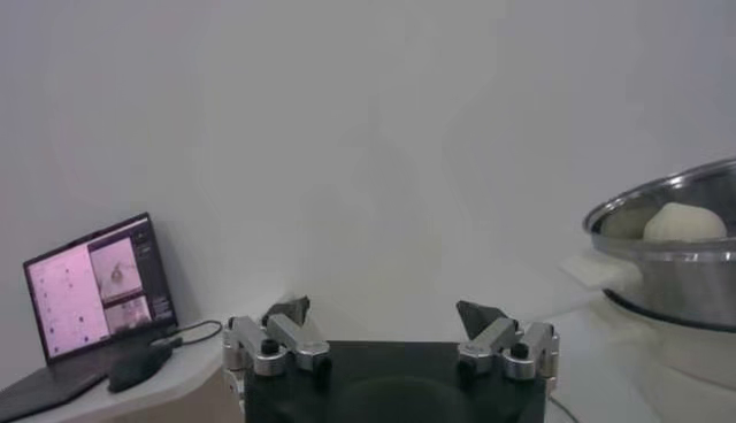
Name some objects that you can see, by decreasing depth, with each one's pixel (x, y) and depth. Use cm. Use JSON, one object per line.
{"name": "black laptop", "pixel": [100, 297], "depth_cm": 82.8}
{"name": "black computer mouse", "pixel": [139, 366], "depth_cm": 52.1}
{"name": "white steamed bun", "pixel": [674, 221], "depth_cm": 43.1}
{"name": "metal steamer pot", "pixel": [687, 284], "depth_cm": 29.6}

